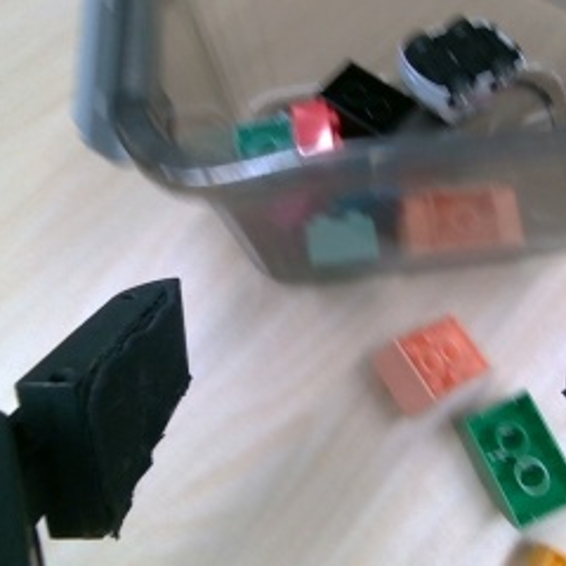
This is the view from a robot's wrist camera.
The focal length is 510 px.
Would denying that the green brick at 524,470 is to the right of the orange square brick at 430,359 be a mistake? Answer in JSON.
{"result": "yes"}

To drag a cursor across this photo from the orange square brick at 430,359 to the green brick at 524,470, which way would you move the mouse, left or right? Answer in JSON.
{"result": "right"}

